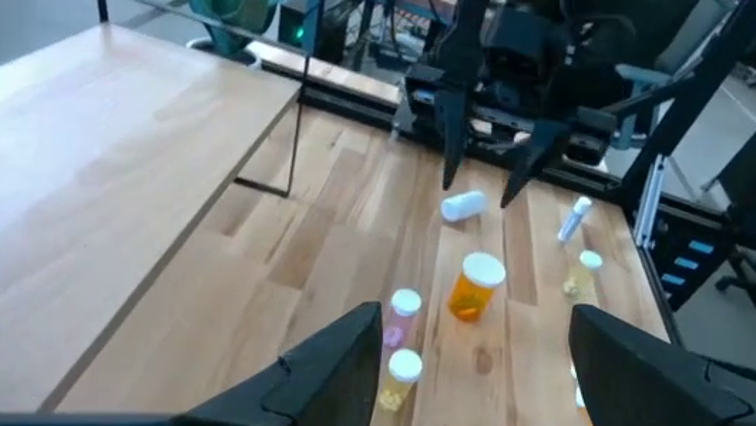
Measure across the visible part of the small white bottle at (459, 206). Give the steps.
Real size: about 6.9 cm
Edges: (441, 213), (486, 198)
Size in the image = sqrt((486 - 441)^2 + (213 - 198)^2) = 47 px
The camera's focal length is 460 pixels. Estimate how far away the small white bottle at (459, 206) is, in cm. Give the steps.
Distance from the camera = focal length * real size / size in the image = 460 * 6.9 / 47 = 67.5 cm
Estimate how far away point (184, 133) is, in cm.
36.4
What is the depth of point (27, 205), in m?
0.270
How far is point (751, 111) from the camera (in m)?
5.079
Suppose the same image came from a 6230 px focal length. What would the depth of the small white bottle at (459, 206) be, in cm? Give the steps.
Distance from the camera = focal length * real size / size in the image = 6230 * 6.9 / 47 = 914.6 cm
